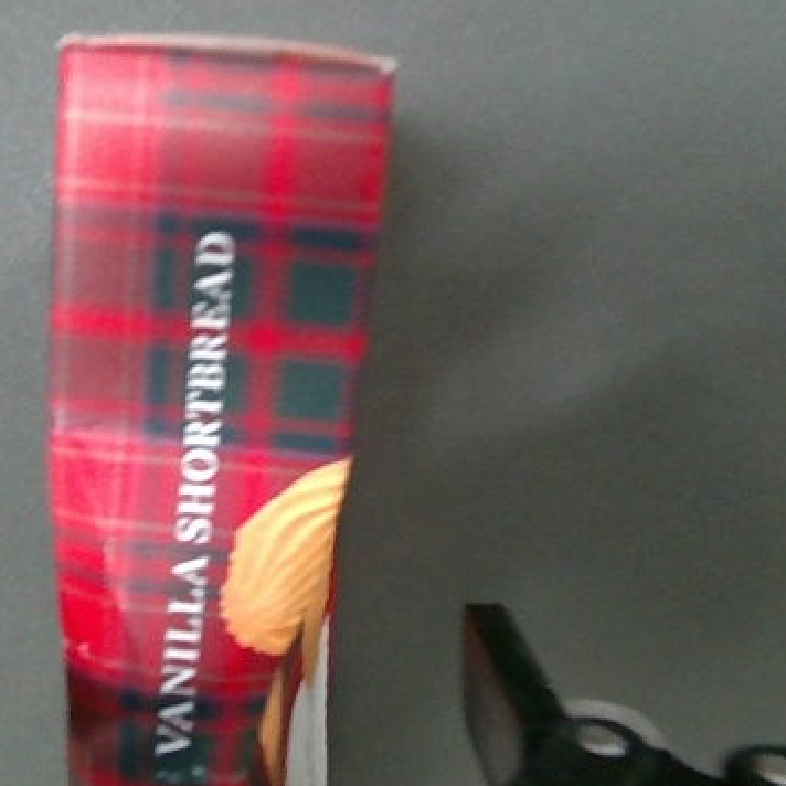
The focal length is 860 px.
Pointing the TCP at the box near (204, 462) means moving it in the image up.
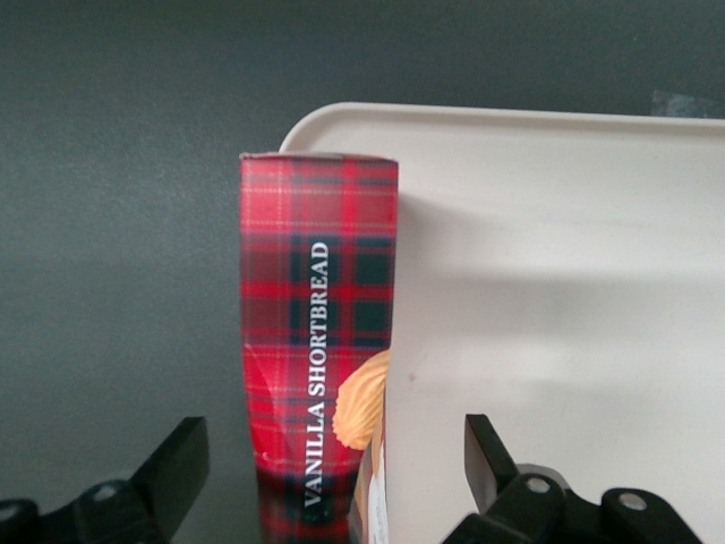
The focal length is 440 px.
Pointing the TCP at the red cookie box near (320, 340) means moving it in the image up.
